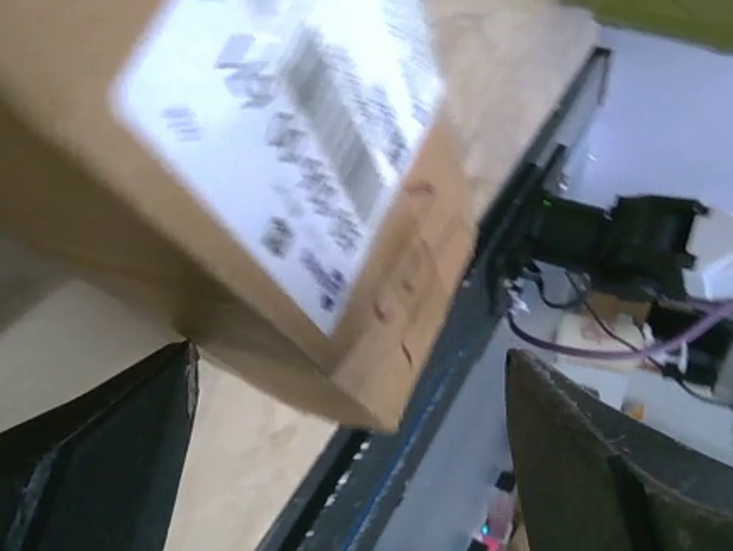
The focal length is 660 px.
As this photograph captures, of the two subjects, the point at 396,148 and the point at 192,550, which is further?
the point at 192,550

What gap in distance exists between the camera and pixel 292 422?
1.008 ft

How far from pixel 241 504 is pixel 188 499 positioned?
0.04 meters

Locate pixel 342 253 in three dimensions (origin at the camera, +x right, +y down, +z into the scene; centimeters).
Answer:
(-0.4, -0.4, 12.7)

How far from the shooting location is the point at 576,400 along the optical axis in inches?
4.19

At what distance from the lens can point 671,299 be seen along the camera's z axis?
1.765 feet

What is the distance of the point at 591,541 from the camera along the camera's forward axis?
87 millimetres

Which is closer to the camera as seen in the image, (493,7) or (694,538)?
(694,538)

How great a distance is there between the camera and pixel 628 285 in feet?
1.78

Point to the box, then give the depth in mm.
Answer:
(171, 38), 76 mm

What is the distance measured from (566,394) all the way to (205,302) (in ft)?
0.20

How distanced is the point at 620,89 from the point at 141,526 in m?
0.81

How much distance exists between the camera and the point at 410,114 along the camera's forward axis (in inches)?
5.42

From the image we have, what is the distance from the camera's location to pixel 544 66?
1.742 ft

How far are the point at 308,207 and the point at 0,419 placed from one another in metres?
0.10

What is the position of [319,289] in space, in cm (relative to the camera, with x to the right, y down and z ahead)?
(-0.9, 0.2, 12.3)

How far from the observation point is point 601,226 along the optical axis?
1.870 feet

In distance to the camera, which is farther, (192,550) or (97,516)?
(192,550)
